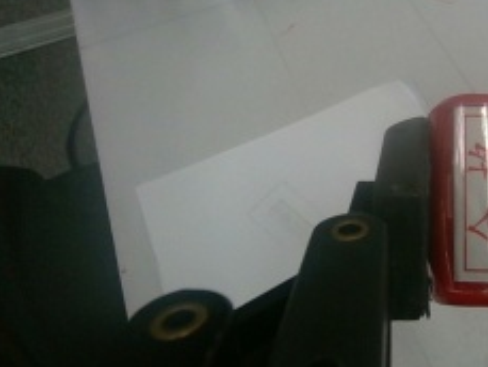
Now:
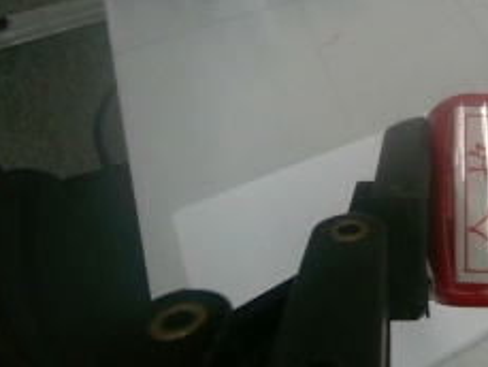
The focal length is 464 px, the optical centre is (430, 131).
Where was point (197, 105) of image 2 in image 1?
[161, 91]
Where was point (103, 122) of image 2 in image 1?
[77, 137]
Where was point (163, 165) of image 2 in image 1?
[128, 145]
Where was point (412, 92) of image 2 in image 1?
[362, 74]
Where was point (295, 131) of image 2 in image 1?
[253, 111]
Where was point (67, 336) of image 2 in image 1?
[39, 321]
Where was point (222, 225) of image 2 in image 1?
[185, 195]
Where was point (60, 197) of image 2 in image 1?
[31, 192]
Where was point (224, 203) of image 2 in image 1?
[187, 177]
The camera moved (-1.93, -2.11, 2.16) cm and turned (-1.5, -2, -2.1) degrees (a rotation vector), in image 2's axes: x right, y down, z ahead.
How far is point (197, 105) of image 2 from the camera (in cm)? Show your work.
In image 1: (161, 91)
Lens distortion: small
With the camera's turn undone = (161, 91) rotated by (1.5, 2, 2.1) degrees = (183, 70)
Shift in y = 70 − 105 = -35 px
Pixels from centre = 70 − 131 = -61 px
Depth = (focal length × move down − pixels from centre × move ahead) ÷ shift = (464 × (-2.11) − (-61) × 2.16) ÷ (-35) = (-979.04 − (-131.76)) ÷ (-35) = -847.28 ÷ (-35) = 24.2 cm
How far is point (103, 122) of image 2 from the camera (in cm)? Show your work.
In image 1: (77, 137)
Lens distortion: small
With the camera's turn undone = (77, 137) rotated by (1.5, 2, 2.1) degrees = (102, 113)
Shift in y = 113 − 122 = -9 px, too small to triangulate
Depth by eye ≈ 99.3 cm
